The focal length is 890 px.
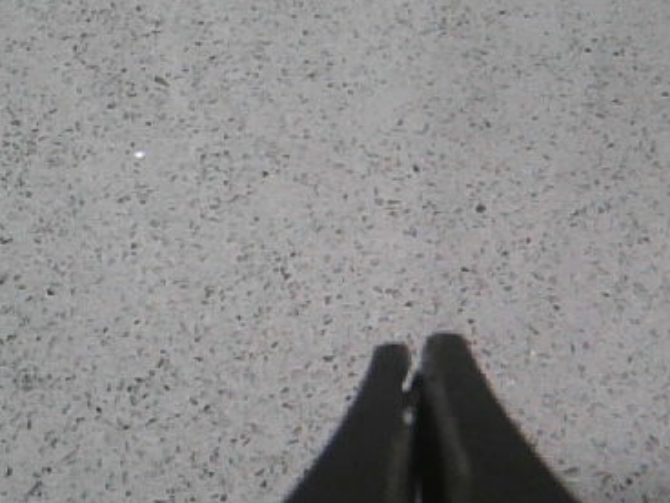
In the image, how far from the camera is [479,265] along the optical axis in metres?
0.288

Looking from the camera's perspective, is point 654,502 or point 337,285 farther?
point 337,285

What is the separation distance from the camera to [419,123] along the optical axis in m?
0.319

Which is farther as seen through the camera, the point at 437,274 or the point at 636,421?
the point at 437,274

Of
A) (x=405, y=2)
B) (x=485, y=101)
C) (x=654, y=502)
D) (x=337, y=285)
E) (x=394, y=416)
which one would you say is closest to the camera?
(x=394, y=416)

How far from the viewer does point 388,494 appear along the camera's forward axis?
8.1 centimetres

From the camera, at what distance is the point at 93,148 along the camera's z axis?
0.316 m

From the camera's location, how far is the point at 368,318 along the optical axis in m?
0.280

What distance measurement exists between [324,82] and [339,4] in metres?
0.042

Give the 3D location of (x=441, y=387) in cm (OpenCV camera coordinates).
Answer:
(1.2, 1.5, 9.9)

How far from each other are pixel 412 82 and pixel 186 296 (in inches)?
4.51

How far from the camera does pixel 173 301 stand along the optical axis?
285mm

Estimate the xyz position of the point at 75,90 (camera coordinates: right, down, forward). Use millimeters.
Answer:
(-93, -58, 330)

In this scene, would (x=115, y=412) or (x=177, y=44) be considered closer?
(x=115, y=412)

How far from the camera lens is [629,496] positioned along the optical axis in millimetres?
250

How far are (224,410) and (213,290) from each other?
0.128 feet

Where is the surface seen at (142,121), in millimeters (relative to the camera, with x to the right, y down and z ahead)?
(-68, -46, 322)

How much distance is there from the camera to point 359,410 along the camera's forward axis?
9.4 cm

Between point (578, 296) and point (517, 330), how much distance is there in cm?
2.4

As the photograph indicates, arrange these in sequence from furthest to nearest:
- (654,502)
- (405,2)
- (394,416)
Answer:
(405,2)
(654,502)
(394,416)

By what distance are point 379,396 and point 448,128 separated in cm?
22.9

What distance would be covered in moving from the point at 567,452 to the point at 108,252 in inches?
6.04

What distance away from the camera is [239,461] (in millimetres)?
259
